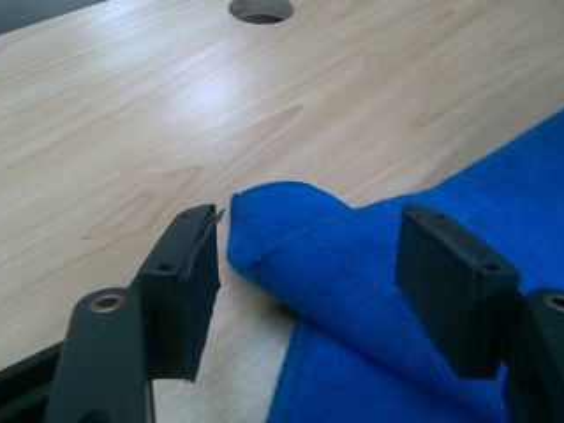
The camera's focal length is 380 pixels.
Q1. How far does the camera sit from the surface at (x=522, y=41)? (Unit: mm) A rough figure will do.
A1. 277

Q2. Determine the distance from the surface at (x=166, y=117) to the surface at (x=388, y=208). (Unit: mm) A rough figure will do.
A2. 133

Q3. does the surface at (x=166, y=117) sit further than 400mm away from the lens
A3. No.

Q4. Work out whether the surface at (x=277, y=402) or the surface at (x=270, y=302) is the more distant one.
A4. surface at (x=270, y=302)

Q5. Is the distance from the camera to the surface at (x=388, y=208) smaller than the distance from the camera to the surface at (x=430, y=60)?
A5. Yes.

